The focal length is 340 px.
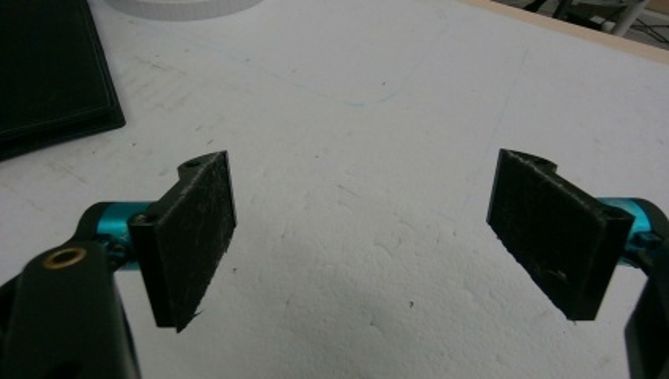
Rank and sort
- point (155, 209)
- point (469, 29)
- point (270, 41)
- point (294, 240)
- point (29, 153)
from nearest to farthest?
1. point (155, 209)
2. point (294, 240)
3. point (29, 153)
4. point (270, 41)
5. point (469, 29)

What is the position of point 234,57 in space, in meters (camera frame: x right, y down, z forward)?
(-0.076, -0.100, 0.261)

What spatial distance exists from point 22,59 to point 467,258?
0.295 meters

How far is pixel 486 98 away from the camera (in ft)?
0.798

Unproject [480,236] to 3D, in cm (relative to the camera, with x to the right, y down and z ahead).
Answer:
(7.4, 2.4, 17.4)

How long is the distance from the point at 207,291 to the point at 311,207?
0.209ft

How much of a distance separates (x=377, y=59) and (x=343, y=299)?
193 millimetres

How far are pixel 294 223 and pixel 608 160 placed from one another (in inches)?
7.76

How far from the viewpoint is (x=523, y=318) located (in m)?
0.149

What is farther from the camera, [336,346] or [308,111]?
[308,111]

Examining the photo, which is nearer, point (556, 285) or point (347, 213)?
point (556, 285)

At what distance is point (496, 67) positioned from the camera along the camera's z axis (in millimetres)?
268

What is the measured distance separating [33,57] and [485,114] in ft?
0.986

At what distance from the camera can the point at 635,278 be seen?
16.3 cm

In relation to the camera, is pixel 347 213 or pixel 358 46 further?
pixel 358 46

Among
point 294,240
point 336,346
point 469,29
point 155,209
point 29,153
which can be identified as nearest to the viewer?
point 155,209

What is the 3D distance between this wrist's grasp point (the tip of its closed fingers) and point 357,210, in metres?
0.068

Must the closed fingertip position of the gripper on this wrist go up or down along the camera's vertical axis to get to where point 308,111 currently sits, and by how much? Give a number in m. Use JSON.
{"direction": "up", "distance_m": 0.058}

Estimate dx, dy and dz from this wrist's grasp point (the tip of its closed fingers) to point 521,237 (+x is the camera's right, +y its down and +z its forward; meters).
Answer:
(0.043, 0.007, -0.018)

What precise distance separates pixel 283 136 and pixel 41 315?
0.168 m

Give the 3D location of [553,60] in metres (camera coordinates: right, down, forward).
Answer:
(0.178, -0.104, 0.278)

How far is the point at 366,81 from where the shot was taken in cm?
25.0

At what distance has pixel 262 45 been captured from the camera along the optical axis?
0.899 ft

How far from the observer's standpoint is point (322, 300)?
15.0 cm

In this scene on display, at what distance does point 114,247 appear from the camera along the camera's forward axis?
3.04 inches

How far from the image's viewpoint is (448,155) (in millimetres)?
207

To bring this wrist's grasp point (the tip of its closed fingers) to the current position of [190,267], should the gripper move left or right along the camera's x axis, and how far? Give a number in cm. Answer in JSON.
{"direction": "left", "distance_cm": 4.3}
